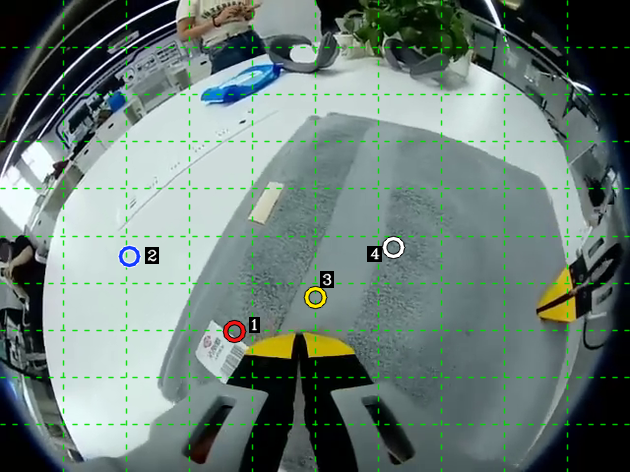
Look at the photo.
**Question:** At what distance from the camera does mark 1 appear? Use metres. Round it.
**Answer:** Roughly 0.12 m from the viewpoint.

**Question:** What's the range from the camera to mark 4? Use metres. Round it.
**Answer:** Maybe 0.14 m.

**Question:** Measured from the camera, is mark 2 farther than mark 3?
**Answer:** yes

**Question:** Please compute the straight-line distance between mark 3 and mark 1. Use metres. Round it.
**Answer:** About 0.06 m, straight-line.

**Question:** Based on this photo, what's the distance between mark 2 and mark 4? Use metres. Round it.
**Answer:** roughly 0.27 m

